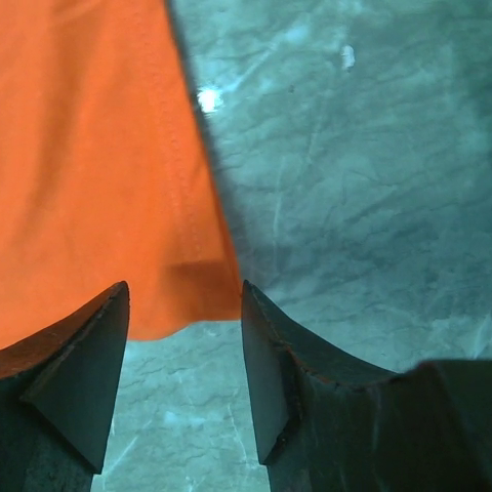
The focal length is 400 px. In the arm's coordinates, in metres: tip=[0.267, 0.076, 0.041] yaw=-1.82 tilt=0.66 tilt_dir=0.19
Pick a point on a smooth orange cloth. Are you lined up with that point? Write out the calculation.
Smooth orange cloth: pixel (36, 173)
Spot straight below the gripper: (207, 268)
Offset right in the picture ≈ -0.083 m
Offset up in the picture ≈ 0.039 m
Picture right, in the arm's axes = (cos(yaw), sin(yaw)) = (cos(-1.82), sin(-1.82)) = (-0.247, -0.969)
Picture up, in the arm's axes = (-sin(yaw), cos(yaw)) = (0.969, -0.247)
Move = offset right * picture right + offset up * picture up = -0.083 * (-0.247, -0.969) + 0.039 * (0.969, -0.247) = (0.058, 0.071) m
New position = tip + move = (0.267, 0.076) + (0.058, 0.071) = (0.325, 0.147) m
Length of the move = sqrt(0.058^2 + 0.071^2) = 0.092 m
Lined up (within 0.02 m)? 0.092 >= 0.02, so no
